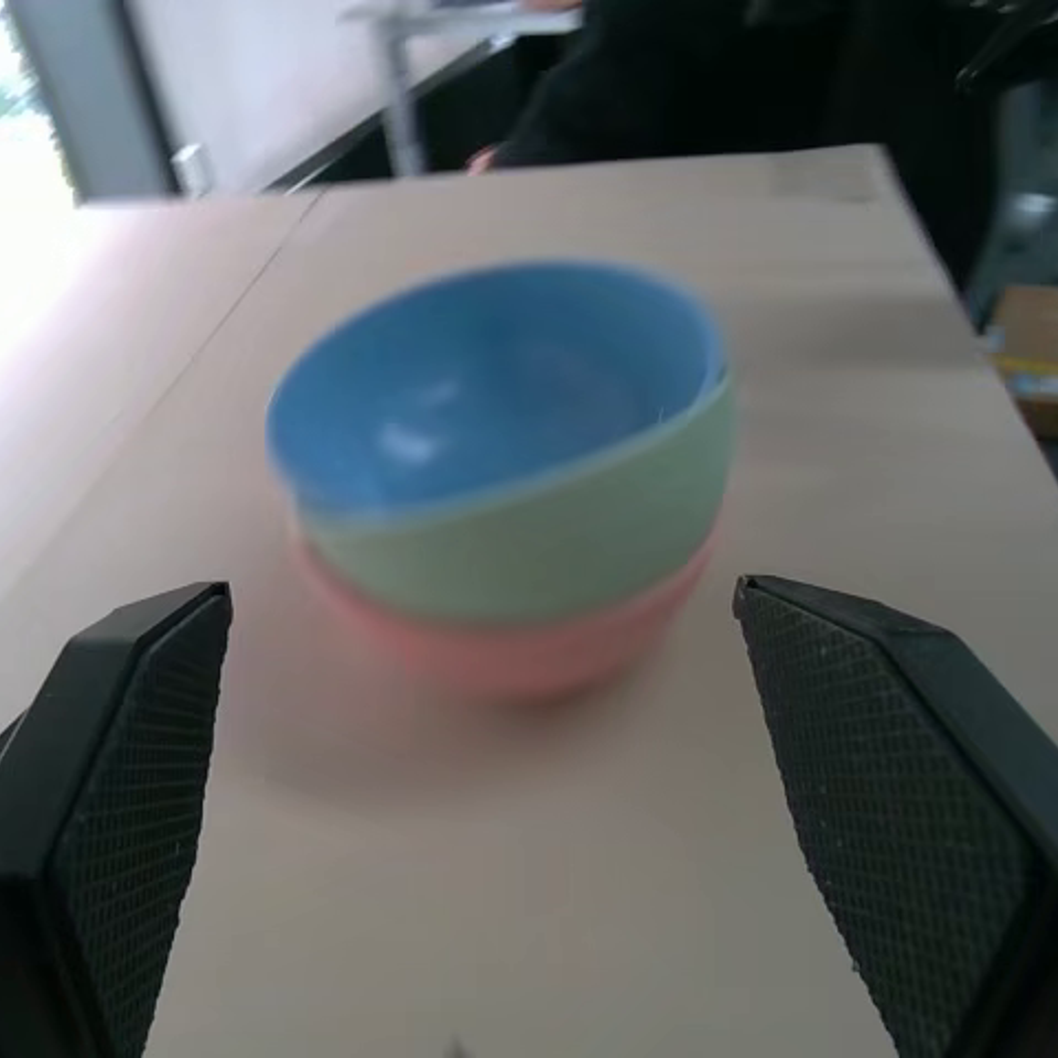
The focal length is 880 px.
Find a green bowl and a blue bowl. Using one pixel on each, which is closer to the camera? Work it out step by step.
Green bowl: pixel (574, 541), depth: about 21.3 cm
Blue bowl: pixel (481, 380), depth: about 31.6 cm
Compare the depths: 21.3 < 31.6
Answer: green bowl
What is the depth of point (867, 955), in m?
0.076
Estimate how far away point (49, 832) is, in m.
0.060
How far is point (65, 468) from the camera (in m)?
0.410
